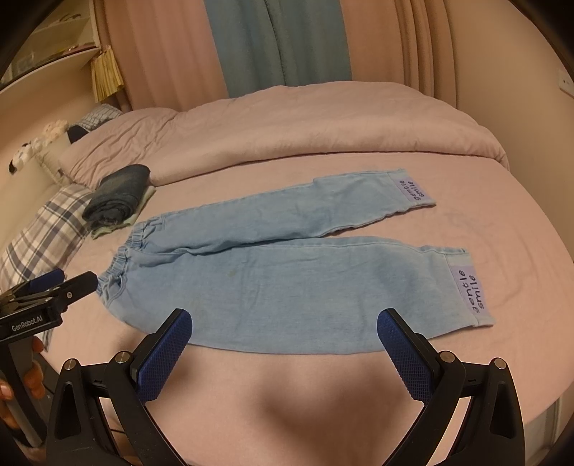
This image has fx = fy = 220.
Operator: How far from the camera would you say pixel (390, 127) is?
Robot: 0.487 m
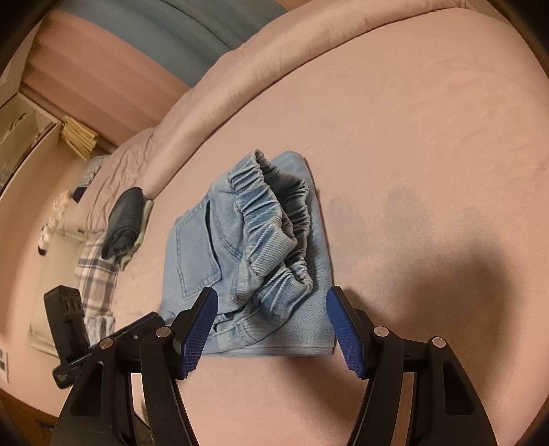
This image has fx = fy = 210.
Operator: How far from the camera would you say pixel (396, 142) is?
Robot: 0.146 m
